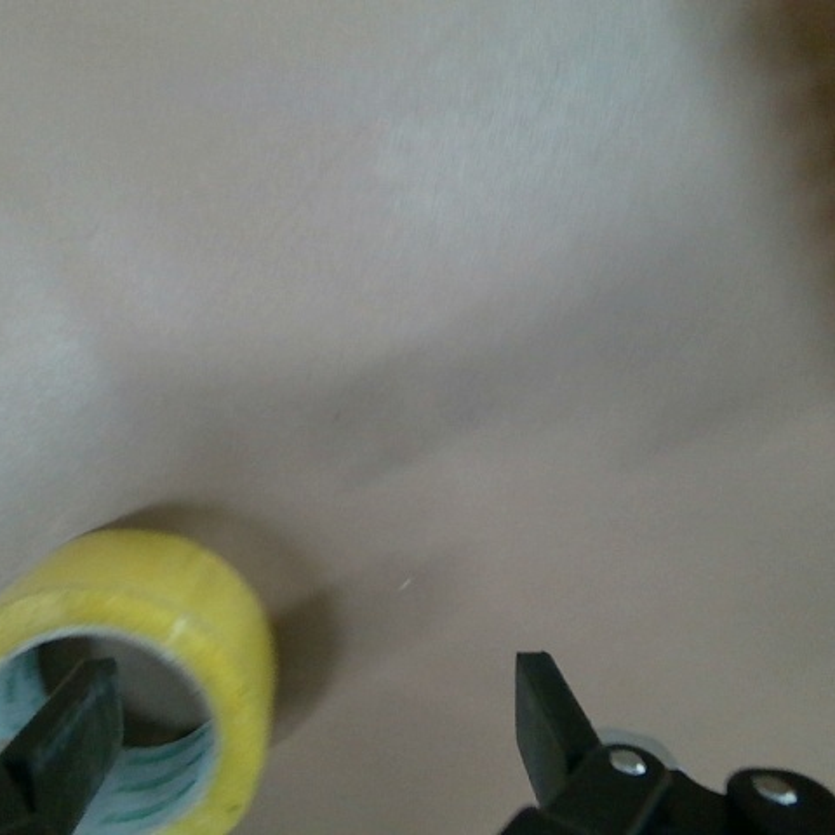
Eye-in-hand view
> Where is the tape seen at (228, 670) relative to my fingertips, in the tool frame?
32 mm to the left; 24 mm down; 44 mm forward
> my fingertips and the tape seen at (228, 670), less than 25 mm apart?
nope
